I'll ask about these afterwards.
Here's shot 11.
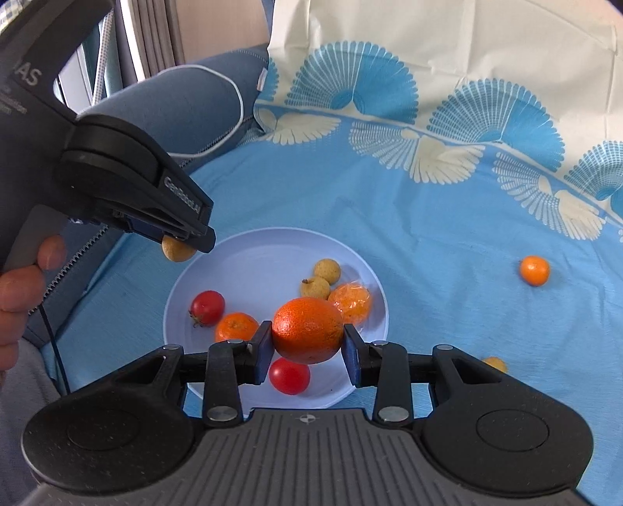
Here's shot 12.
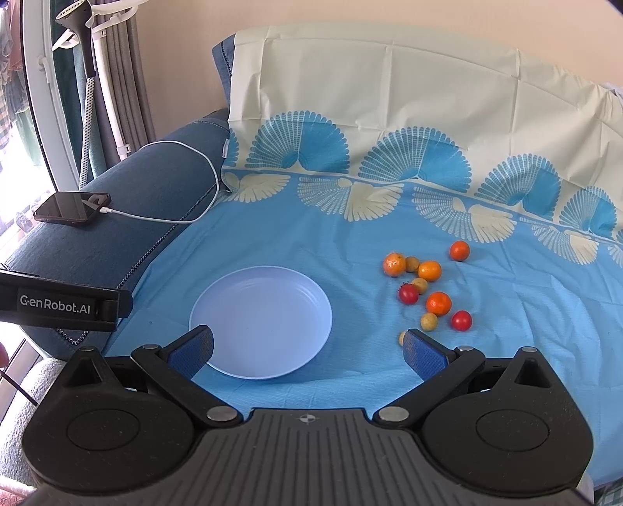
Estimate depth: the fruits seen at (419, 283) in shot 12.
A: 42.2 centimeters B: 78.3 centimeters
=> A: 42.2 centimeters
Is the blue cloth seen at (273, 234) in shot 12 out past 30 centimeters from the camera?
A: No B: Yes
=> B: Yes
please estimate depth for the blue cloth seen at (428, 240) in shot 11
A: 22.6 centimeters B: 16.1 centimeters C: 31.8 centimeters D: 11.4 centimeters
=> C: 31.8 centimeters
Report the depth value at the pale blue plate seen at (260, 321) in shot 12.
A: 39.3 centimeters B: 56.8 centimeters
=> A: 39.3 centimeters
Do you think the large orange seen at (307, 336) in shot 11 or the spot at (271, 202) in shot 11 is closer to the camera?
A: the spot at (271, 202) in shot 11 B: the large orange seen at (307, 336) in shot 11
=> B: the large orange seen at (307, 336) in shot 11
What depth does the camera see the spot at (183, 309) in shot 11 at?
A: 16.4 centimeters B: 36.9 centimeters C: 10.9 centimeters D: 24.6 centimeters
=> D: 24.6 centimeters
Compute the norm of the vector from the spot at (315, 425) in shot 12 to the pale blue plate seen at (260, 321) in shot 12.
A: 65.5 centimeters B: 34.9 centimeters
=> B: 34.9 centimeters
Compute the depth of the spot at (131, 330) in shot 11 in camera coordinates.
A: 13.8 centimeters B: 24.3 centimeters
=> B: 24.3 centimeters
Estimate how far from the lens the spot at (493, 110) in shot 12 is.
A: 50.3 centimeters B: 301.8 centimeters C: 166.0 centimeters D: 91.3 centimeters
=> A: 50.3 centimeters
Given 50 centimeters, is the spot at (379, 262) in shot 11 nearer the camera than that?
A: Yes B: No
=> A: Yes
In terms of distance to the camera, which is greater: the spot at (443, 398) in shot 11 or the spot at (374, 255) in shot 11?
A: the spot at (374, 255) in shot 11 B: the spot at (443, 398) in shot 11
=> A: the spot at (374, 255) in shot 11
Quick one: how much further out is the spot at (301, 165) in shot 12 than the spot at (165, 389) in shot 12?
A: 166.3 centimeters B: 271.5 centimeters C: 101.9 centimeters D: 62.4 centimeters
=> D: 62.4 centimeters
